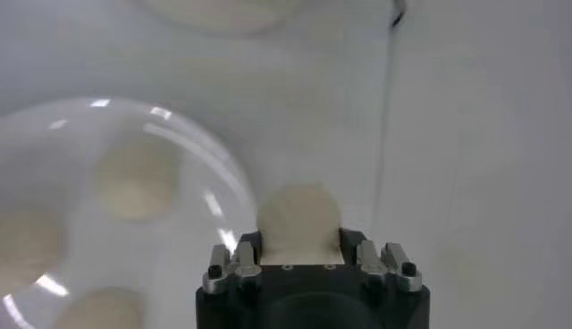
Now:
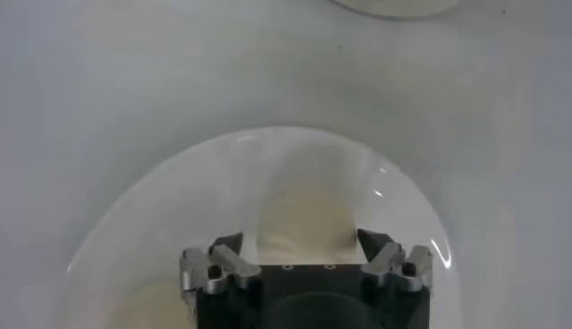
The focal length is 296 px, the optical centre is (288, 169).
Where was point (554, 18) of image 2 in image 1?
[357, 17]
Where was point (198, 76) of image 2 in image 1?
[52, 32]
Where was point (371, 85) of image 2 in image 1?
[207, 52]
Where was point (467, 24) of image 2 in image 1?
[289, 13]
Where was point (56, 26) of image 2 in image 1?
out of view
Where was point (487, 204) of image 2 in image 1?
[308, 149]
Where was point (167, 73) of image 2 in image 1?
[21, 26]
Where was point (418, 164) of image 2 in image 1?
[248, 114]
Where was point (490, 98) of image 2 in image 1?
[308, 70]
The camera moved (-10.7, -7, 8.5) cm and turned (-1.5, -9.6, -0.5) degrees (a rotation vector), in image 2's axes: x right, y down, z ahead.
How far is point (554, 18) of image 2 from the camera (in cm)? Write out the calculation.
Same point in image 1: (357, 17)
Lens distortion: small
Corrected for the turn = (357, 17) rotated by (1.5, 9.6, 0.5) degrees = (415, -1)
Disparity in x = 415 − 554 = -139 px
Pixels from centre = 415 − 288 = 127 px
Depth = (focal length × move right − pixels from centre × move ahead) / disparity = (296 × (-10.7) − 127 × 8.5) / (-139) = (-3167.2 − 1079.5) / (-139) = -4246.7 / (-139) = 30.6 cm
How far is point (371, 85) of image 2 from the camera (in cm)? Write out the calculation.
Same point in image 1: (207, 52)
Lens distortion: small
Corrected for the turn = (207, 52) rotated by (1.5, 9.6, 0.5) degrees = (259, 46)
Disparity in x = 259 − 371 = -112 px
Pixels from centre = 259 − 288 = -29 px
Depth = (focal length × move right − pixels from centre × move ahead) / disparity = (296 × (-10.7) − (-29) × 8.5) / (-112) = (-3167.2 − (-246.5)) / (-112) = -2920.7 / (-112) = 26.1 cm
